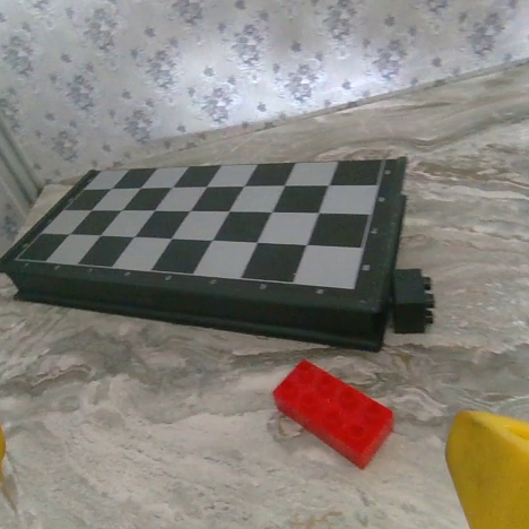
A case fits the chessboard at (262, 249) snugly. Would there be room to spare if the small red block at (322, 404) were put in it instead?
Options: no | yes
yes

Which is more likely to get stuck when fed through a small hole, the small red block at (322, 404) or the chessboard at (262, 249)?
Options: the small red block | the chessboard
the chessboard

